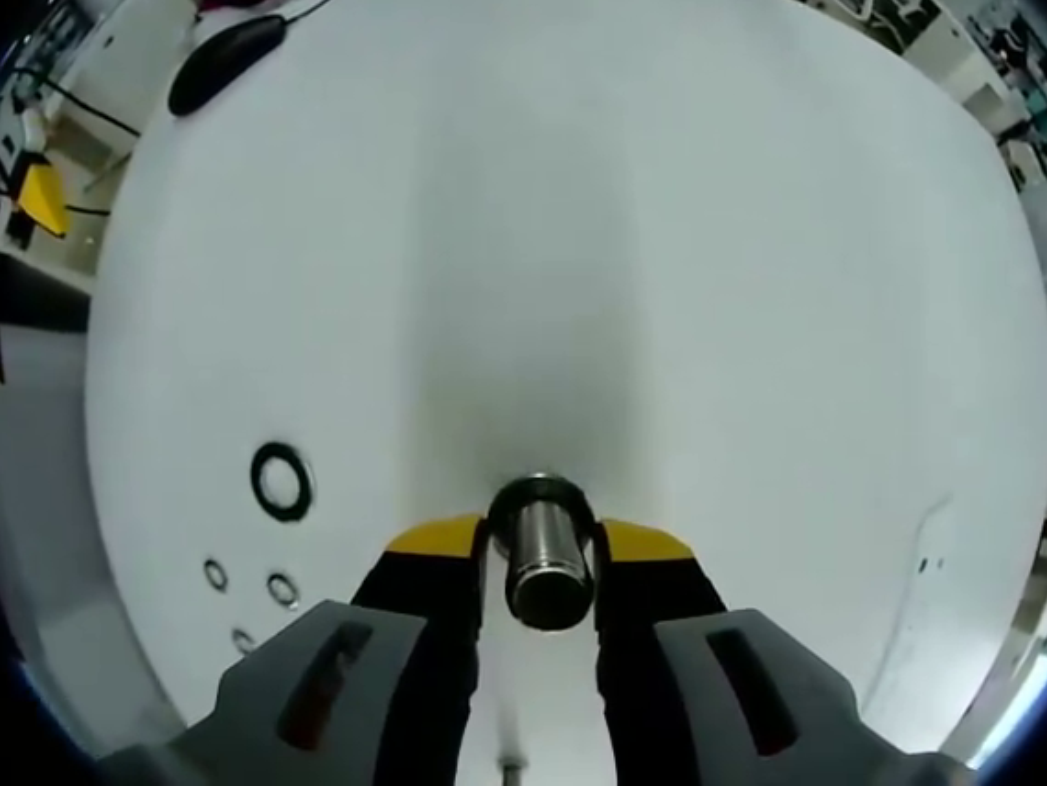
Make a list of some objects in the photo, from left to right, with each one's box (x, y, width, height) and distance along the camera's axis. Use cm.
black rubber ring: [250, 441, 64, 82]; 13.8 cm
small metal ring: [266, 573, 33, 37]; 13.0 cm
black rubber ring: [487, 474, 110, 77]; 12.6 cm

